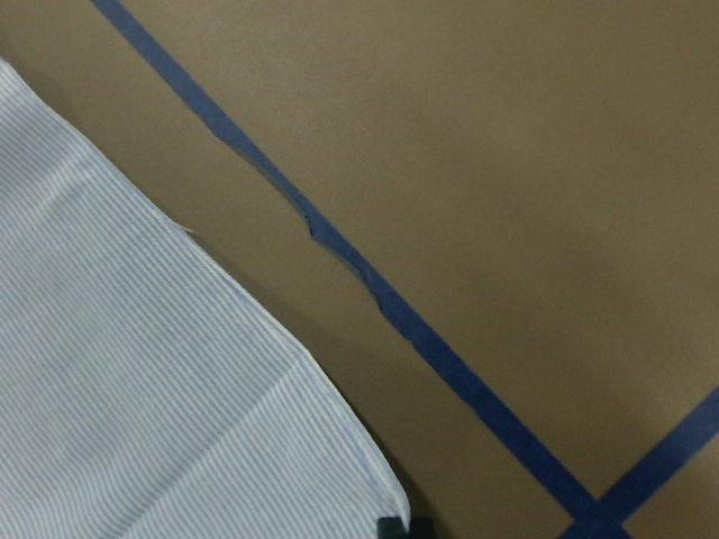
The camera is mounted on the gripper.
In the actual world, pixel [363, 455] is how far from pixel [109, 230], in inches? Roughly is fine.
6 inches
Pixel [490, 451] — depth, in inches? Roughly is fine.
7 inches
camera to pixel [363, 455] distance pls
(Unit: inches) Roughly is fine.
7 inches
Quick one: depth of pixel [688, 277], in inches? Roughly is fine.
7 inches
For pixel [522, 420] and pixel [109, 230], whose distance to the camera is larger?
Pixel [109, 230]
